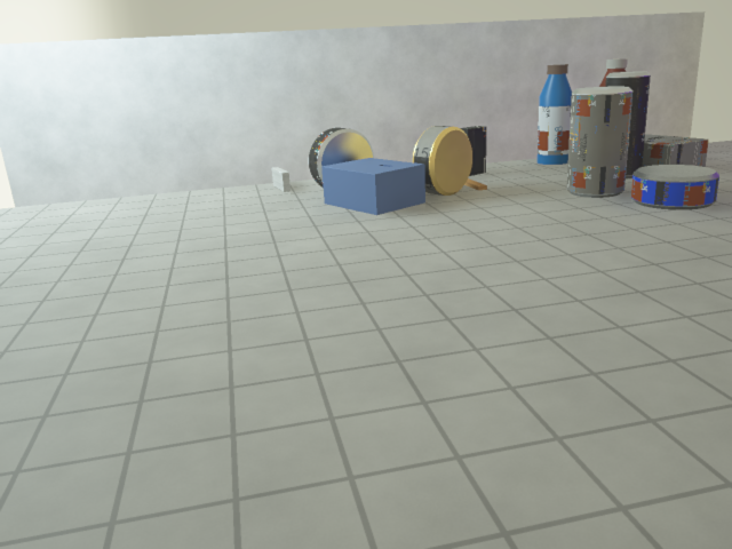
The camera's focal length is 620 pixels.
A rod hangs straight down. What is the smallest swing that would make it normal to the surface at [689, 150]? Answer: approx. 90°
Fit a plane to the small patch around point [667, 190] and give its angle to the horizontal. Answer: approx. 90°
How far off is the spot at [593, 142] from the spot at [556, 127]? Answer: approx. 238 mm
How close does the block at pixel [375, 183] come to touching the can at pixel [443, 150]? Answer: approx. 6 mm
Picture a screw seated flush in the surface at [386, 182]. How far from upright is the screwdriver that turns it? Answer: approx. 90°
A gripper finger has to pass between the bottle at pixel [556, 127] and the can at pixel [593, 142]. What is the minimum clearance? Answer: approx. 175 mm
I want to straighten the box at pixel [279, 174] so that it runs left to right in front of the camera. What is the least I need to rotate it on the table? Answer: approx. 66°
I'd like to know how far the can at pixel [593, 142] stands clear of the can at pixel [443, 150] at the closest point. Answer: approx. 117 mm
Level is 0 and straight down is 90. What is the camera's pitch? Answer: approx. 19°
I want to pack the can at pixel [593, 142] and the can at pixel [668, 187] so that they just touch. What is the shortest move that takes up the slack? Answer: approx. 16 mm
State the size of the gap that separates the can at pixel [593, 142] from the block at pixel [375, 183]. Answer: approx. 174 mm
